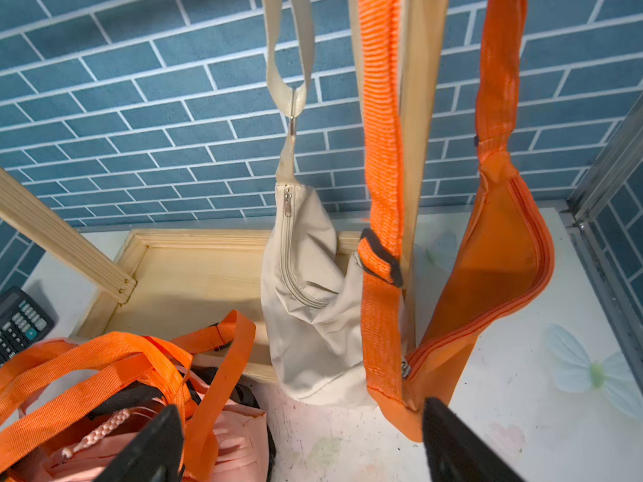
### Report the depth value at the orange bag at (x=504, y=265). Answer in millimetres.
320 mm

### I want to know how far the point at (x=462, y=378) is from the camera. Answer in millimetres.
411 mm

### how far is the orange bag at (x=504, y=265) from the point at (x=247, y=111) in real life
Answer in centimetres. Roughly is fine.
40 cm

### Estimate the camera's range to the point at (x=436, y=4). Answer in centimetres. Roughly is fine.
15 cm

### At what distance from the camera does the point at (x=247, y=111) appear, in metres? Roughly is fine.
0.46 m

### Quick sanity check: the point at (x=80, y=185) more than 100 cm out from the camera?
No

